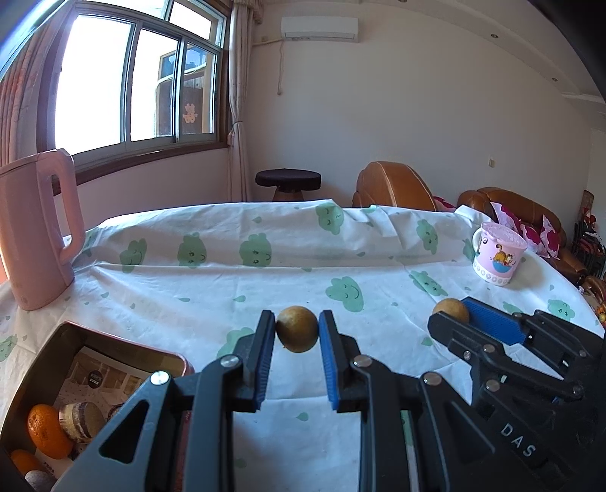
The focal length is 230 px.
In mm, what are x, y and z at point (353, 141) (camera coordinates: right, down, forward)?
(581, -1186, 2077)

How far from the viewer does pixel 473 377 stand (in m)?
0.07

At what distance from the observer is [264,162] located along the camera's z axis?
230.6 centimetres

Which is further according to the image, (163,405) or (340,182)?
(340,182)

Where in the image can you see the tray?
[45, 377]

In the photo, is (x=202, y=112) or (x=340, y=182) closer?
(x=202, y=112)

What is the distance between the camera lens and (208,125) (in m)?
1.80

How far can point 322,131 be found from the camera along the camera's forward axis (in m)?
2.08

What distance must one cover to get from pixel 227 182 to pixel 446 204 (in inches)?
78.48

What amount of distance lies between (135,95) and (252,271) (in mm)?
1512

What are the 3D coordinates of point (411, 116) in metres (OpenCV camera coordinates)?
(1.167, -1.450, 1.818)

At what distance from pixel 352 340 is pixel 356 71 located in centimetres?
257.3

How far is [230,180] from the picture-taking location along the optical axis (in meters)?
2.15

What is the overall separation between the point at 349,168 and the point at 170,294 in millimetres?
2313

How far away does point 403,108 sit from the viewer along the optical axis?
5.890 feet

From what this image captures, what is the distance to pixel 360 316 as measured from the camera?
0.767 ft

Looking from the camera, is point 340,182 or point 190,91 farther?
point 340,182

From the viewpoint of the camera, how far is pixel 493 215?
1.64 m
